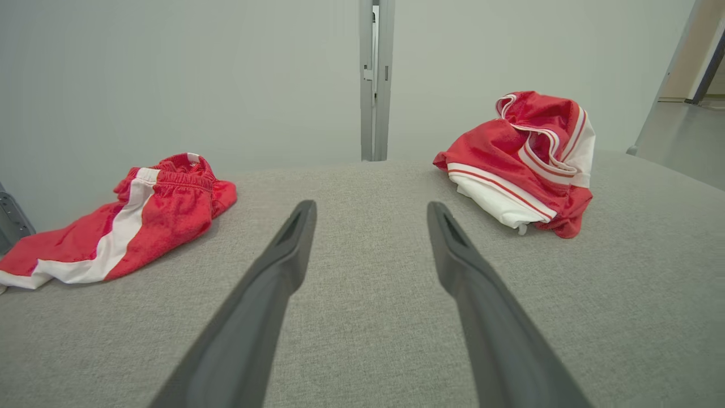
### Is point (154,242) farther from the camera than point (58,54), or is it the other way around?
Point (58,54)

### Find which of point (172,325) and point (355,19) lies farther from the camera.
Point (355,19)

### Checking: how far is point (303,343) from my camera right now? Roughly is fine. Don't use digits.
Twenty-one centimetres

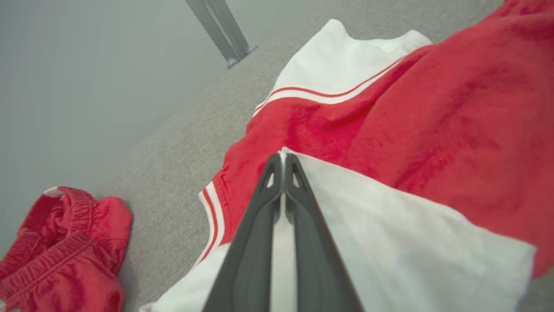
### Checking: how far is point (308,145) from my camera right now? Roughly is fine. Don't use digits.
Sixteen centimetres

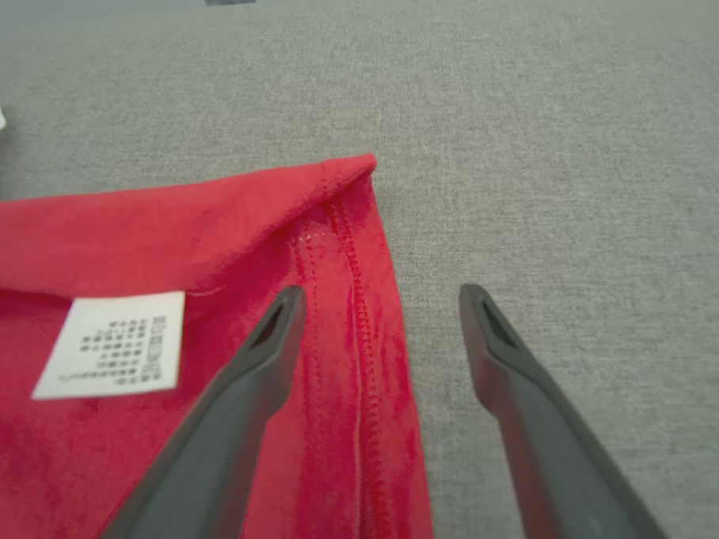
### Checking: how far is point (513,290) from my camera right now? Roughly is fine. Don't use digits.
Thirteen centimetres

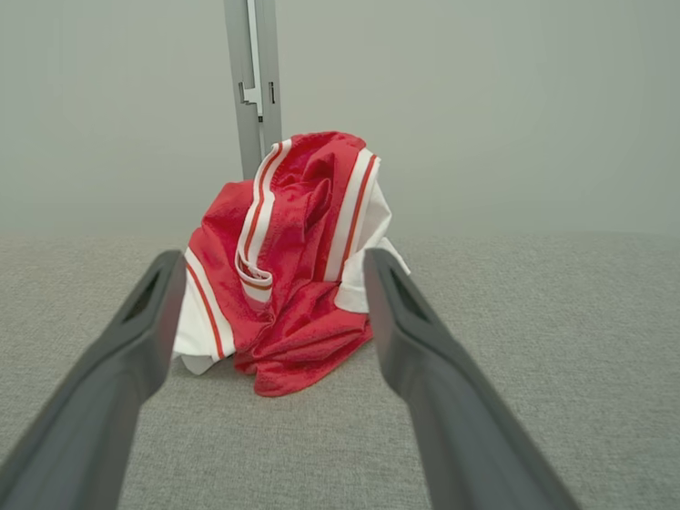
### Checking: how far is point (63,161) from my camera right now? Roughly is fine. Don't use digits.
Seventy-nine centimetres

